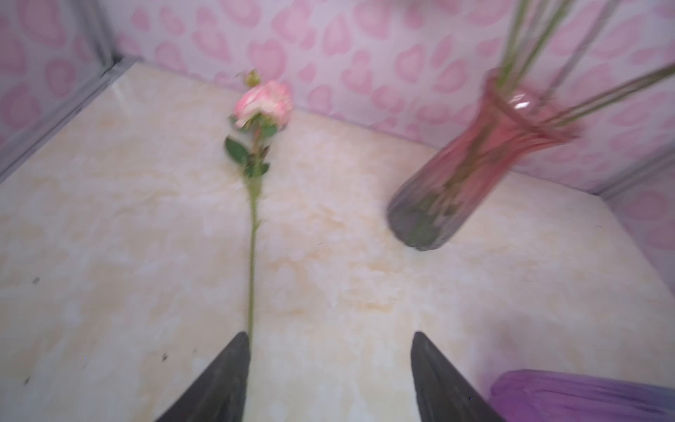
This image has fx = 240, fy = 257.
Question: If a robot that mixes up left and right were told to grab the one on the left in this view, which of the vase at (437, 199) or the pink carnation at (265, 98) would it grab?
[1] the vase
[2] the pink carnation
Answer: [1]

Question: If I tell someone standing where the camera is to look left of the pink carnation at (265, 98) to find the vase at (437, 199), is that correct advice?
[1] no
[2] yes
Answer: [1]

